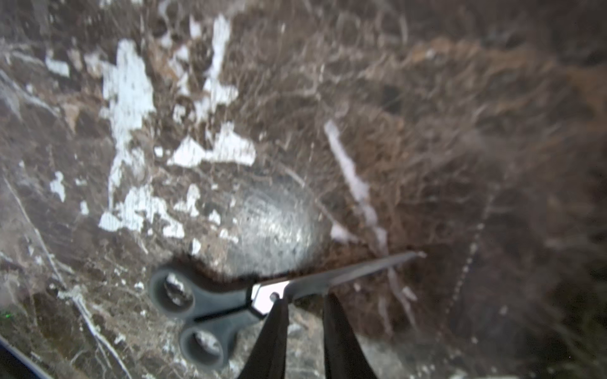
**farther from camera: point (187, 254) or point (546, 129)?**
Point (187, 254).

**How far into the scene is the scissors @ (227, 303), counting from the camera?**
11.1 cm.

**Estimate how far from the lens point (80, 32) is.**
10.7 cm.

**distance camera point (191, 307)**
12.0 cm.

